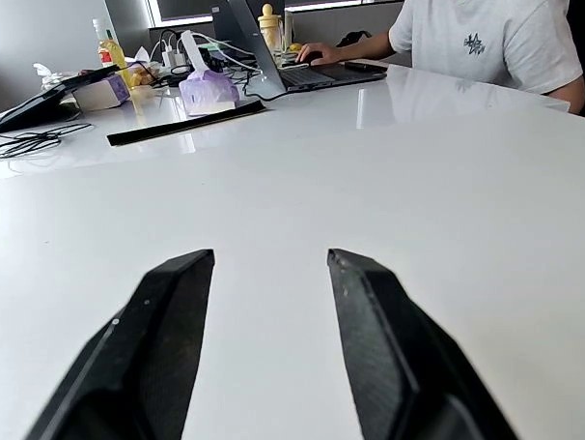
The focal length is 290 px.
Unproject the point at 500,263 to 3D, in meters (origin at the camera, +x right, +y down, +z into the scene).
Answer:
(0.126, 0.027, 0.181)

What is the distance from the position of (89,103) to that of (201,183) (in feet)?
1.895

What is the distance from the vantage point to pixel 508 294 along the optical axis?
0.527ft

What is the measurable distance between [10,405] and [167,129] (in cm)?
44.4

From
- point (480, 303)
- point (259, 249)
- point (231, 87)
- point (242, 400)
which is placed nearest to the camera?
point (242, 400)

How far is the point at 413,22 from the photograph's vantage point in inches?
34.62

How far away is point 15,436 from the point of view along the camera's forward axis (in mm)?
111

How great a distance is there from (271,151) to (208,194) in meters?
0.119

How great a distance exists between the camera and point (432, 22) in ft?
2.694

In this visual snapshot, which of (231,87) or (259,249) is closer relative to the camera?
(259,249)

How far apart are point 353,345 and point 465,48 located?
0.887m

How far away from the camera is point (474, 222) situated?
218 mm

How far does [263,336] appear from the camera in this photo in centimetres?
14.6

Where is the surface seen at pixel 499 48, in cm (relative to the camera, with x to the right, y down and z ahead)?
(44.6, -36.7, 67.5)

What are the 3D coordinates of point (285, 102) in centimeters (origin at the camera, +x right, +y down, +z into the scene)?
(-1.5, -22.9, 59.7)

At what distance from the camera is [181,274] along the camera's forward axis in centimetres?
7.3

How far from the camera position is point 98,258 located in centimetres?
21.0

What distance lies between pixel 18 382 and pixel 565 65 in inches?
36.30

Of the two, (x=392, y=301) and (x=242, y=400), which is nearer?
(x=392, y=301)

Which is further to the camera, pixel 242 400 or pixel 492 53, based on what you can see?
pixel 492 53

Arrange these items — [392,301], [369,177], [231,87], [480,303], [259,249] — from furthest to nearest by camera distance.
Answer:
[231,87]
[369,177]
[259,249]
[480,303]
[392,301]

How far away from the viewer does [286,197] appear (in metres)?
0.268

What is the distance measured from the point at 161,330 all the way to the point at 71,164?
43.1 cm
